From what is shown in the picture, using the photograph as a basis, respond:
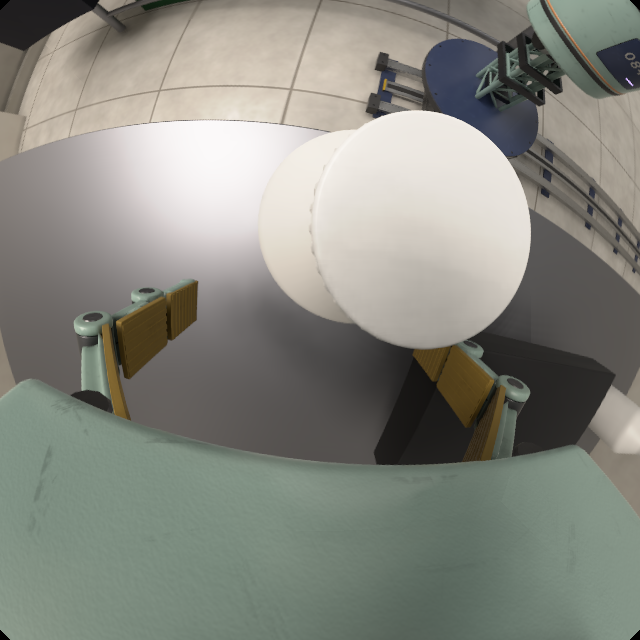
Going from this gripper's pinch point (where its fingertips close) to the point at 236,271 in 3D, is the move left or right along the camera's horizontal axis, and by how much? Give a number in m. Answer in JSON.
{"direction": "left", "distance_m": 0.079}

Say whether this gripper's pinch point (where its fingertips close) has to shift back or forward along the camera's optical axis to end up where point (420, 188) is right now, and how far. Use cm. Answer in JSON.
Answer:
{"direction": "back", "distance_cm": 15.7}

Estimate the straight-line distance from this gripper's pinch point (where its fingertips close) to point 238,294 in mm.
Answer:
111

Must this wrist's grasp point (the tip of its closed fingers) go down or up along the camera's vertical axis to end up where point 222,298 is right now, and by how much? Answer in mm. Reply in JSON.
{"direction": "up", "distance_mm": 22}

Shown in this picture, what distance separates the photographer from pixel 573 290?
0.277m

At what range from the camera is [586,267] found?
26.5 centimetres

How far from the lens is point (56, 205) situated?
8.64 inches

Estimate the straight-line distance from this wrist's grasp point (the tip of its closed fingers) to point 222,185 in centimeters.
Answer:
16.5

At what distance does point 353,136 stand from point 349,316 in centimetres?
3.4

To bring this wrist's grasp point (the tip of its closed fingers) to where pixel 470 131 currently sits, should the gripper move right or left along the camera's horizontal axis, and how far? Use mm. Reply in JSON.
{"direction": "right", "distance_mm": 37}

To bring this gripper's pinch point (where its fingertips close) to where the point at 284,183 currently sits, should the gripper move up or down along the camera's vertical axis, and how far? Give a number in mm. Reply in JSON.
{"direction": "up", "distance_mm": 59}

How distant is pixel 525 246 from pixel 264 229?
108mm

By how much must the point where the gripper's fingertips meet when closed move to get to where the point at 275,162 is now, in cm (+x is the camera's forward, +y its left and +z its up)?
(2.9, 3.6, 15.3)

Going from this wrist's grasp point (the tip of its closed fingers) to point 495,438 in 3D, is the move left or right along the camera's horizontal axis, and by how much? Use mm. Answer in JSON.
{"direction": "right", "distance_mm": 68}

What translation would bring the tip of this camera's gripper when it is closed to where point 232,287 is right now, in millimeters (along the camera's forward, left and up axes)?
(71, 84, 33)

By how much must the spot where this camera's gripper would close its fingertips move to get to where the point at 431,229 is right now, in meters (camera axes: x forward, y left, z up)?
(-0.155, -0.028, 0.016)

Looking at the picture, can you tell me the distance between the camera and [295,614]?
1.2 centimetres

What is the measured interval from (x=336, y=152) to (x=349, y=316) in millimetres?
31

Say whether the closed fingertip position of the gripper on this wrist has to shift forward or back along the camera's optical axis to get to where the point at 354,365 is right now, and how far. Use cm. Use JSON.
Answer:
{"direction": "forward", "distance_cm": 10.5}

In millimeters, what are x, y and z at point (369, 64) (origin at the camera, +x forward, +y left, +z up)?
(724, -200, 1034)
